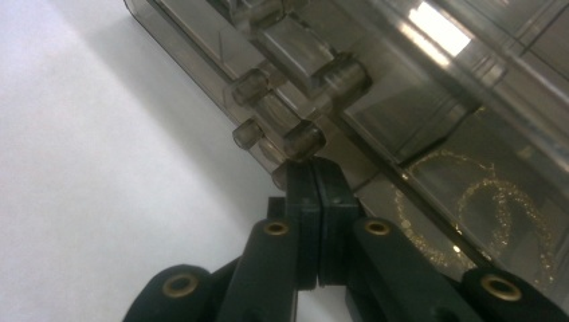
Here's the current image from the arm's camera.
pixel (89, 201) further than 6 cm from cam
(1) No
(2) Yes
(2) Yes
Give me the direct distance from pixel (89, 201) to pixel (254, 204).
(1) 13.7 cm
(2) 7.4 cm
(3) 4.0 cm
(2) 7.4 cm
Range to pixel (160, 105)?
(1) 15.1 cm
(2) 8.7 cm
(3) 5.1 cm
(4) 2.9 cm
(1) 15.1 cm
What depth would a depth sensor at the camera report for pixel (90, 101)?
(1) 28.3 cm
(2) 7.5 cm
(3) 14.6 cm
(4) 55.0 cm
(3) 14.6 cm
